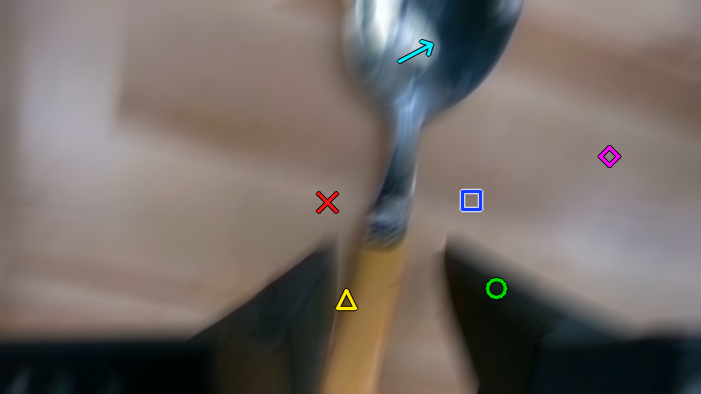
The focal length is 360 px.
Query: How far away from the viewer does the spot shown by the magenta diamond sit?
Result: 110 mm.
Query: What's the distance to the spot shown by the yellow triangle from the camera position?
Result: 106 mm.
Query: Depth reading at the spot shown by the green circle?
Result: 75 mm.
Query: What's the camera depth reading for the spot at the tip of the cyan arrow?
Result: 89 mm.
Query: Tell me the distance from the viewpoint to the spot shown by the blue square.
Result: 109 mm.
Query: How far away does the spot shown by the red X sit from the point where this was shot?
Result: 102 mm.
